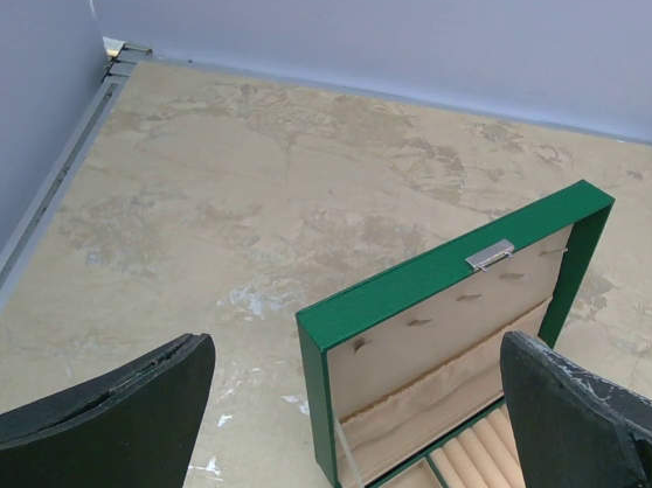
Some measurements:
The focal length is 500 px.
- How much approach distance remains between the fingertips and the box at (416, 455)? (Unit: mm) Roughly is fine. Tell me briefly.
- The box: 66mm.
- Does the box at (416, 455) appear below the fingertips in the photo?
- Yes.
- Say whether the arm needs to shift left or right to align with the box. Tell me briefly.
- Right.
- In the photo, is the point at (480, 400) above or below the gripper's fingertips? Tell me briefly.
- The point at (480, 400) appears below the gripper's fingertips in the photo.
